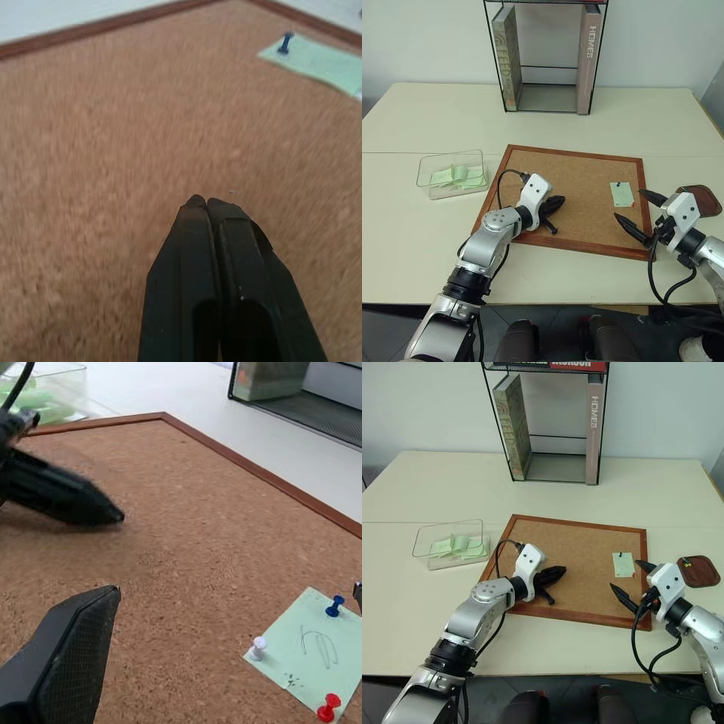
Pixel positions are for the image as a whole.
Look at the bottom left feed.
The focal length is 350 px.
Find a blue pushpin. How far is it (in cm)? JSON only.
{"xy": [336, 607], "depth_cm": 19.5}
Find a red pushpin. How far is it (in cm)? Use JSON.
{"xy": [329, 706], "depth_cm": 14.6}
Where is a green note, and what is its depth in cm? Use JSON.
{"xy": [311, 652], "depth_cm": 17.4}
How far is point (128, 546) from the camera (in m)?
0.22
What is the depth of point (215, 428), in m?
0.46
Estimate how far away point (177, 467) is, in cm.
31.5
